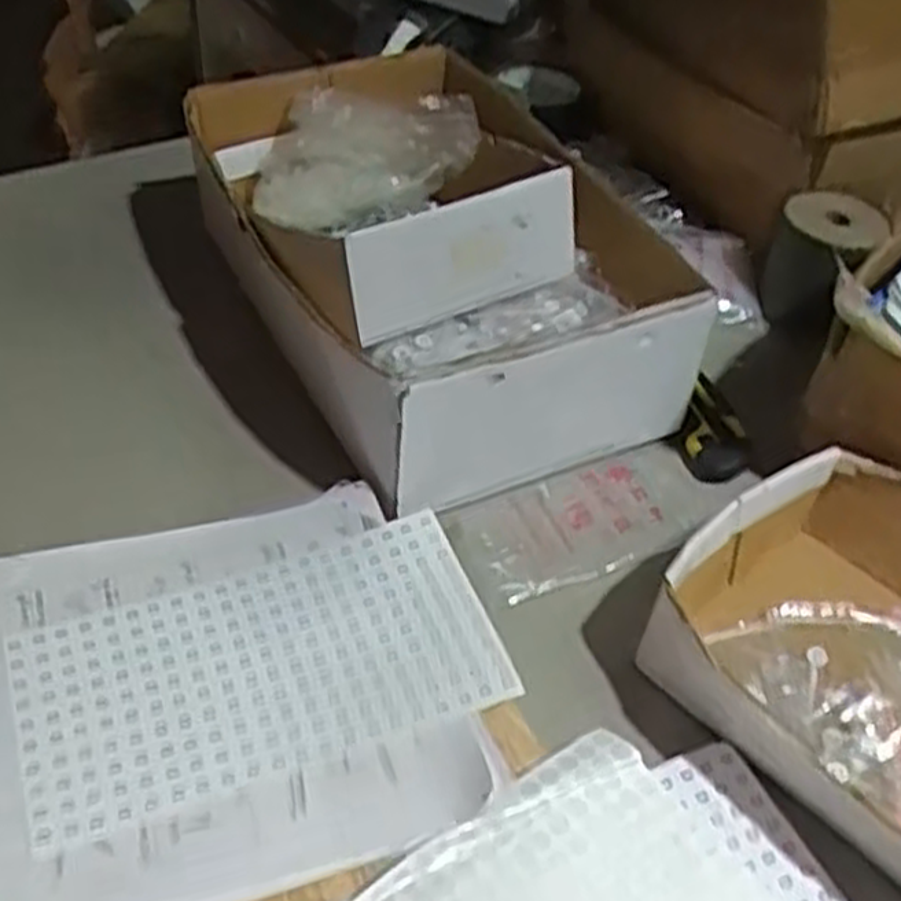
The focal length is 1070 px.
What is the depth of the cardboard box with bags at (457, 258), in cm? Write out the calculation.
Endpoints: (332, 63), (584, 460)
Physical size: about 30.3 cm
Apparent size = sqrt((584 - 332)^2 + (460 - 63)^2) = 470 px
Depth = focal length * physical size / apparent size = 1070 * 30.3 / 470 = 69.0 cm
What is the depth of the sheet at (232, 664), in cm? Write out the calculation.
Endpoints: (16, 752), (480, 598)
Physical size: about 24.2 cm
Apparent size = sqrt((480 - 16)^2 + (752 - 598)^2) = 489 px
Depth = focal length * physical size / apparent size = 1070 * 24.2 / 489 = 53.0 cm
